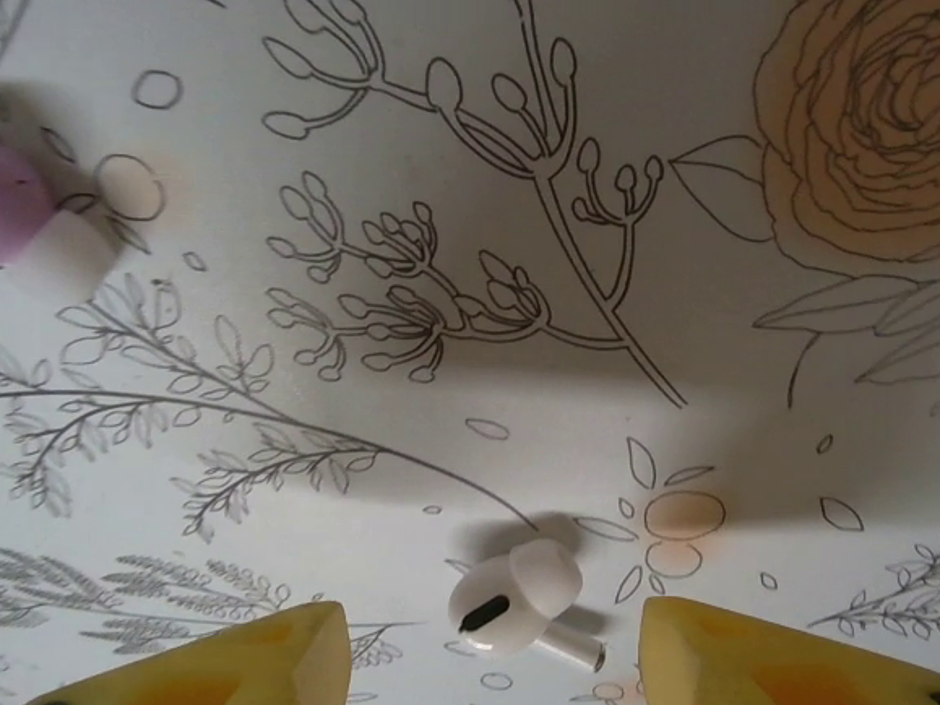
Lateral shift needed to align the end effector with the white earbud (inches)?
0.1 inches to the right.
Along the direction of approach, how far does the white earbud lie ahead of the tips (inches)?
~0.3 inches.
